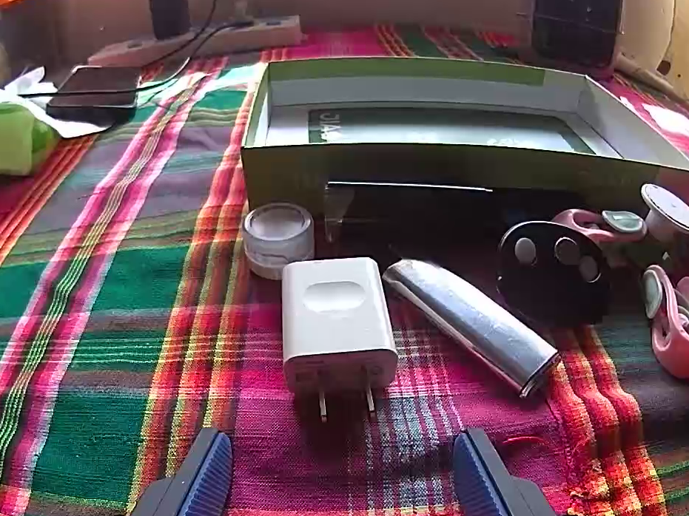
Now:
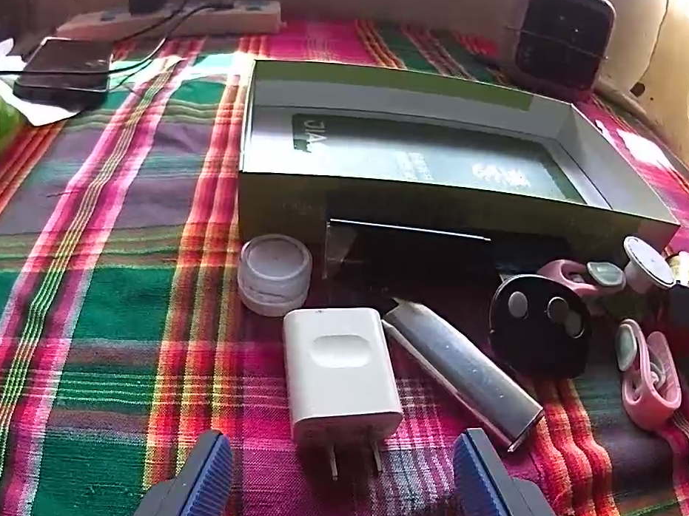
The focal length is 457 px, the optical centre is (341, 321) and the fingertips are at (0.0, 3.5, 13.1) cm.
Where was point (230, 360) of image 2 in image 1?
[235, 319]
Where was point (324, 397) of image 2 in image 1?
[315, 338]
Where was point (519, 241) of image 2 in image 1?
[529, 196]
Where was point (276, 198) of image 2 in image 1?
[280, 173]
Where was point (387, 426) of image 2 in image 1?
[383, 368]
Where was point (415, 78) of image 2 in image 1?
[425, 65]
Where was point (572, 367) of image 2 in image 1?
[593, 314]
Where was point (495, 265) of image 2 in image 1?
[503, 219]
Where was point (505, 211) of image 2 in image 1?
[511, 166]
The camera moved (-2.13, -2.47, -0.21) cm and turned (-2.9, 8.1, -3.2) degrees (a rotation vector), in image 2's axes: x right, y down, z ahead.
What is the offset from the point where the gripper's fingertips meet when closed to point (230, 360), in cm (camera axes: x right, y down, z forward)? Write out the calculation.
Match in image 1: (235, 319)
Lens distortion: small
Without the rotation = (235, 319) rotated by (2.9, -8.1, 3.2) degrees = (165, 287)
Disparity in y = 287 − 360 = -73 px
Pixels from centre = 287 − 321 = -34 px
Depth = (focal length × move down − pixels from centre × move ahead) ÷ disparity = (457 × (-2.47) − (-34) × (-0.21)) ÷ (-73) = (-1128.79 − 7.14) ÷ (-73) = -1135.93 ÷ (-73) = 15.6 cm
Right of the camera = (x − centre x) × depth ÷ focal length = (230 − 341) × 15.6 ÷ 457 = -3.8 cm
Down from the camera = (y − centre y) × depth ÷ focal length = (360 − 321) × 15.6 ÷ 457 = 1.3 cm
From the fingertips = (right, down, depth) − fingertips = (-3.8, 1.3, 15.6) − (0.0, 3.5, 13.1) = (-3.8, -2.2, 2.5) cm
Would closing now pinch that exact spot? no
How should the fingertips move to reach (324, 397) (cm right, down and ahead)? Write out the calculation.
Match in image 1: (315, 338)
Lens distortion: small
Without the rotation = (315, 338) rotated by (2.9, -8.1, 3.2) degrees = (249, 312)
Disparity in y = 312 − 397 = -85 px
Pixels from centre = 312 − 321 = -9 px
Depth = (focal length × move down − pixels from centre × move ahead) ÷ disparity = (457 × (-2.47) − (-9) × (-0.21)) ÷ (-85) = (-1128.79 − 1.89) ÷ (-85) = -1130.68 ÷ (-85) = 13.3 cm
Right of the camera = (x − centre x) × depth ÷ focal length = (324 − 341) × 13.3 ÷ 457 = -0.5 cm
Down from the camera = (y − centre y) × depth ÷ focal length = (397 − 321) × 13.3 ÷ 457 = 2.2 cm
From the fingertips = (right, down, depth) − fingertips = (-0.5, 2.2, 13.3) − (0.0, 3.5, 13.1) = (-0.5, -1.3, 0.2) cm
Would closing now pinch that exact spot? maybe
